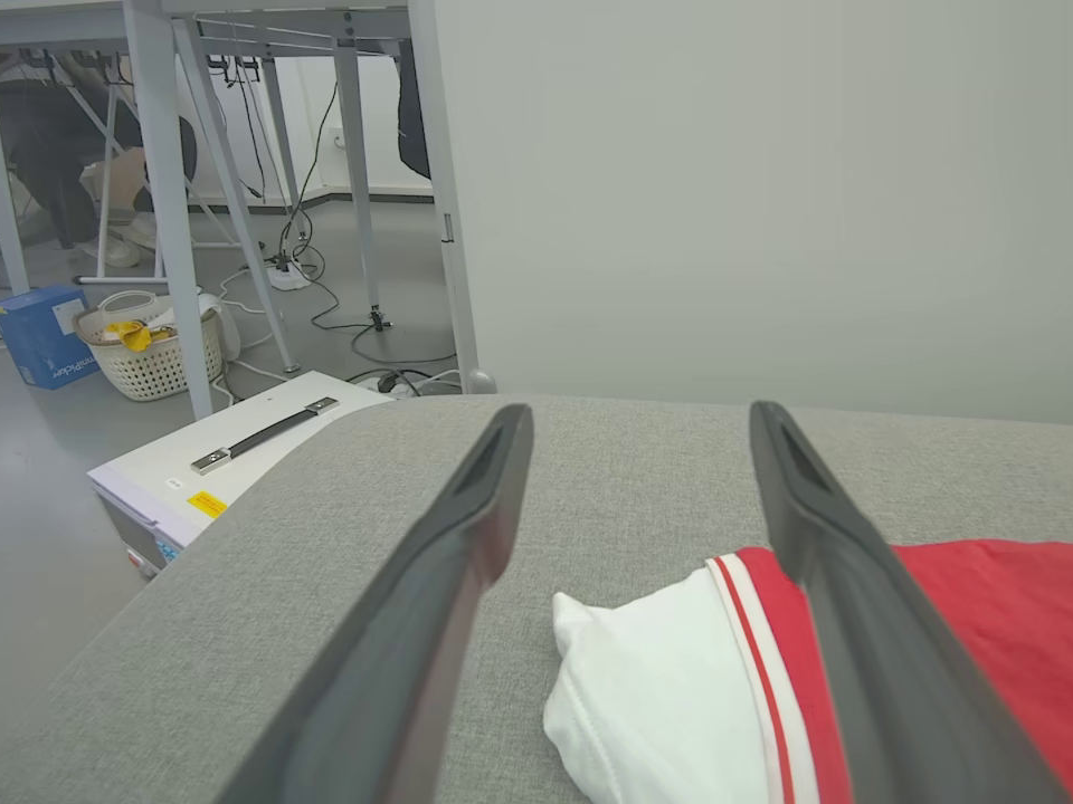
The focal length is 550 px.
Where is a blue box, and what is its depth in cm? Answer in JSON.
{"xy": [39, 336], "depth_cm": 103.8}
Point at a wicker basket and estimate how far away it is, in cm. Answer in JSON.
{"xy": [145, 357], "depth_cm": 99.2}
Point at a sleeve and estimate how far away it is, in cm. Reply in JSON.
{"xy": [655, 692], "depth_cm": 20.0}
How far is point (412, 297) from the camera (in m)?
1.538
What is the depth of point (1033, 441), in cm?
38.4
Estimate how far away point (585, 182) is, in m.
0.563
